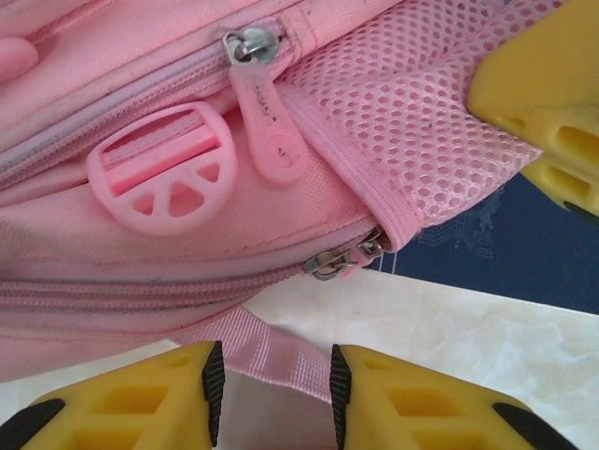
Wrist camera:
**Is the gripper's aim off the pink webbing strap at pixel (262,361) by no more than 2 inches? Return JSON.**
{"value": true}

